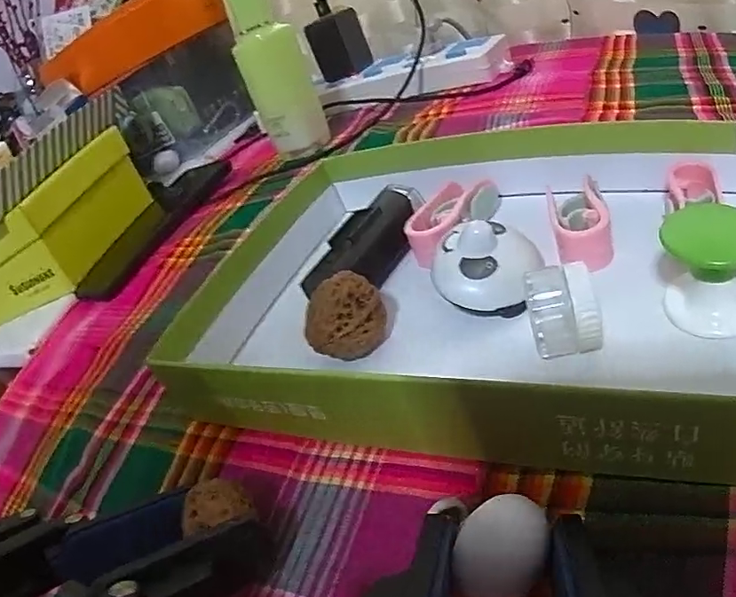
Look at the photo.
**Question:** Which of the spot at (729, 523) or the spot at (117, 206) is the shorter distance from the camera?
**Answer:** Measured from the camera, the closer of the spot at (729, 523) and the spot at (117, 206) is the spot at (729, 523).

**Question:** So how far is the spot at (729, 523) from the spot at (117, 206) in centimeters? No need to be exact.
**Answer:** From the spot at (729, 523) to the spot at (117, 206) it is 54 centimetres.

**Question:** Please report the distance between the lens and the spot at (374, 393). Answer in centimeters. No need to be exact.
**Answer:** The z-distance from the camera to the spot at (374, 393) is 14 centimetres.

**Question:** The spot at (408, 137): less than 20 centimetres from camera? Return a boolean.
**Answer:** False

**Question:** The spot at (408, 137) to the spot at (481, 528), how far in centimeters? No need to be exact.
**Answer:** A string stretched from the spot at (408, 137) to the spot at (481, 528) would measure 30 centimetres.

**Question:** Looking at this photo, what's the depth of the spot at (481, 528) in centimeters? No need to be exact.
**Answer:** The distance between the lens and the spot at (481, 528) is 10 centimetres.

